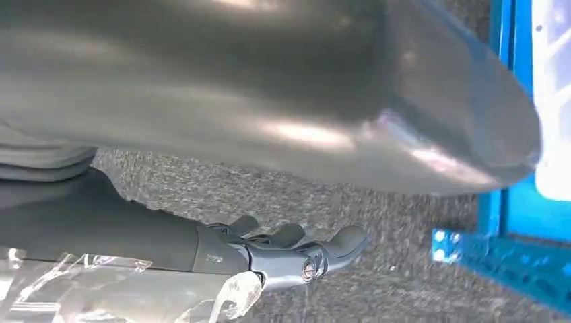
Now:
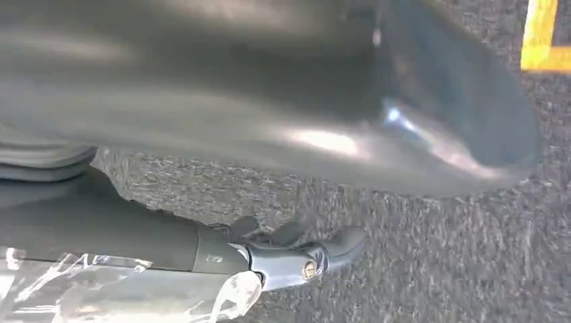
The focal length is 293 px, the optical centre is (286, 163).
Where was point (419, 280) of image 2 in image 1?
out of view
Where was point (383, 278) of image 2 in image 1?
out of view
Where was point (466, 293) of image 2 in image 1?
out of view
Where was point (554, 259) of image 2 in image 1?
out of view
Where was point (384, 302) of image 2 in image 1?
out of view
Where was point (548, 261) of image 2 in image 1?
out of view
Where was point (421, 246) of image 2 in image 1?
out of view
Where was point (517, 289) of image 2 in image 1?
out of view
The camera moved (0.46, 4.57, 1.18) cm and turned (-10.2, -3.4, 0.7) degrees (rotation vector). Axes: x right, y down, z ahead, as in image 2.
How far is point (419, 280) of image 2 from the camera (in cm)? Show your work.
Same point in image 1: out of view, so can't triangulate
Depth by eye: about 49.4 cm
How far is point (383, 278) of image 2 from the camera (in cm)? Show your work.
Same point in image 1: out of view, so can't triangulate
Depth by eye: about 50.8 cm
